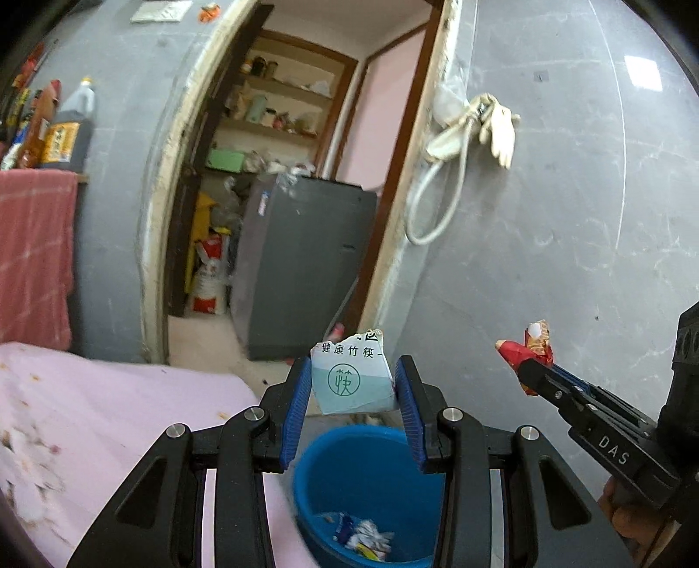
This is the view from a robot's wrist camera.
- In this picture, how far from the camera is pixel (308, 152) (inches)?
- Pixel (308, 152) sits about 72.1 in away.
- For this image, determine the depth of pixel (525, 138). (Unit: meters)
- It's 0.549 m away.
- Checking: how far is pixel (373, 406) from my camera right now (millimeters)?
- Estimated at 111 mm.
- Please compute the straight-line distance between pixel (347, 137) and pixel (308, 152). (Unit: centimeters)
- Looks like 35.6 cm.
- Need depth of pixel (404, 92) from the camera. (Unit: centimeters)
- Pixel (404, 92) sits about 111.4 cm away.
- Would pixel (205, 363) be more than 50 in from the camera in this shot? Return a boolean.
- False
